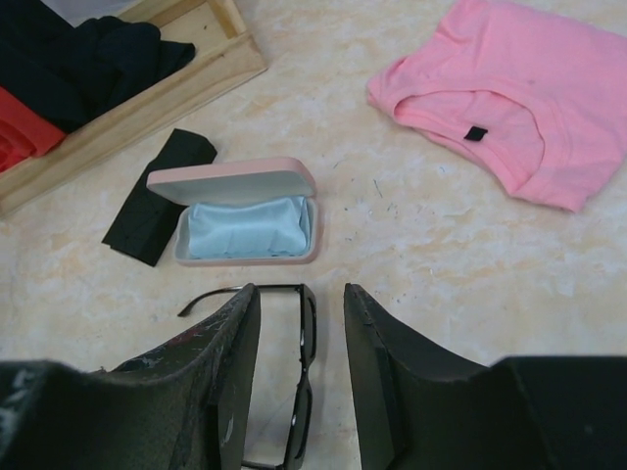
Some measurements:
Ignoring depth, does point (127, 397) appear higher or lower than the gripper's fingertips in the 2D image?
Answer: lower
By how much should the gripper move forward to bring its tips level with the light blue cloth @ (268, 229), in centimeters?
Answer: 18.6 cm
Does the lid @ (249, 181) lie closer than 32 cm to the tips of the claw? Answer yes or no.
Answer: yes
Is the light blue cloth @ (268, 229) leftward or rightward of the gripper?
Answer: left
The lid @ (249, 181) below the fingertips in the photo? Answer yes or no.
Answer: no
